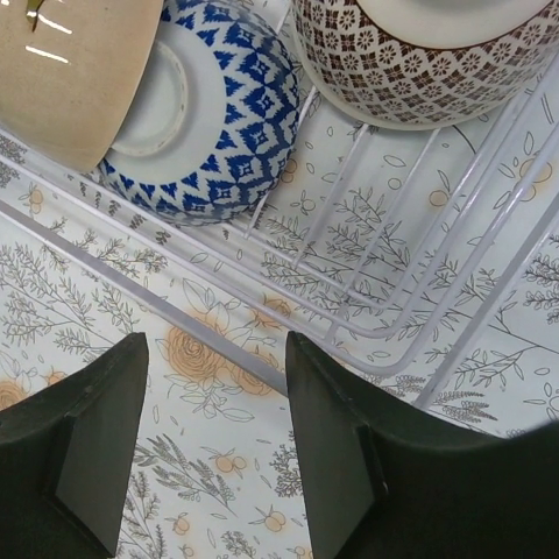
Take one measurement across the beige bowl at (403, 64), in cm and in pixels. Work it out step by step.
Real size ≈ 9.4 cm
Opposite edges: (303, 65), (545, 65)
Size in pixels = 545 − 303 = 242 px
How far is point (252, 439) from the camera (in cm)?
28.5
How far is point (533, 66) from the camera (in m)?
0.164
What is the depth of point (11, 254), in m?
0.333
